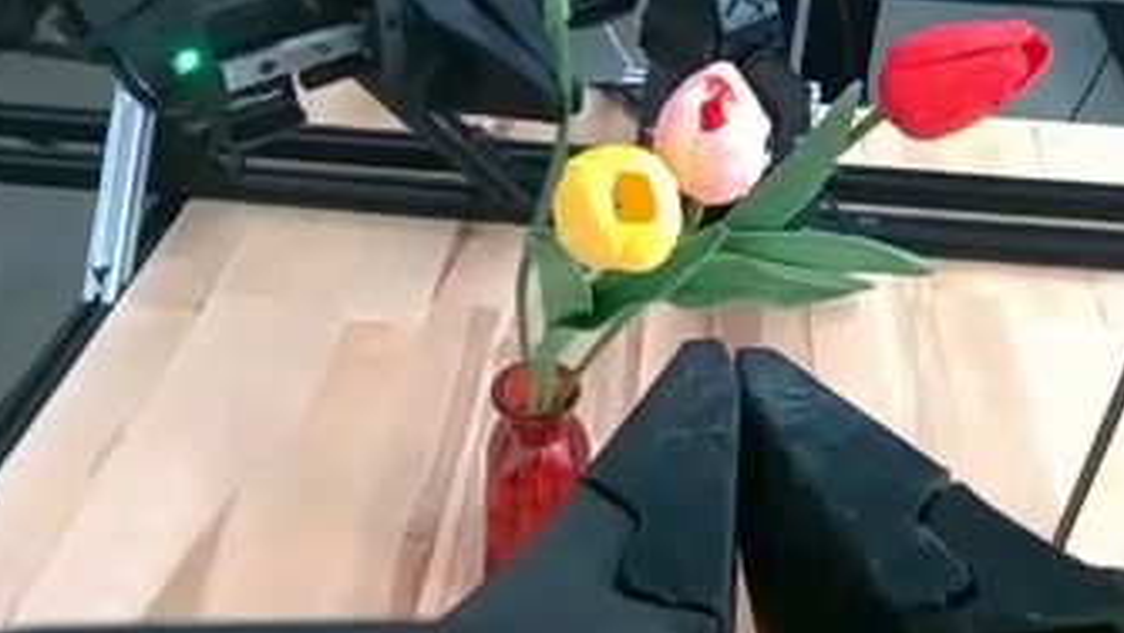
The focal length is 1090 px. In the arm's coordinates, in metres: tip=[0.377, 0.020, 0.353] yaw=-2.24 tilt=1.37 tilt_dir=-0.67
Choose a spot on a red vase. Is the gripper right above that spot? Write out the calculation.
Red vase: pixel (536, 436)
Spot straight below the gripper: below the picture
Error right in the picture ~ -0.051 m
Error up in the picture ~ 0.255 m
Picture right, in the arm's axes = (cos(yaw), sin(yaw)) = (cos(-2.24), sin(-2.24)) = (-0.620, -0.784)
Picture up, in the arm's axes = (-sin(yaw), cos(yaw)) = (0.784, -0.620)
Move = error right * picture right + error up * picture up = -0.051 * (-0.620, -0.784) + 0.255 * (0.784, -0.620) = (0.232, -0.118) m
New position = tip + move = (0.377, 0.020) + (0.232, -0.118) = (0.609, -0.098) m
Length of the move = sqrt(0.232**2 + (-0.118)**2) = 0.260 m
Lined up (within 0.02 m)? 0.260 >= 0.02, so no
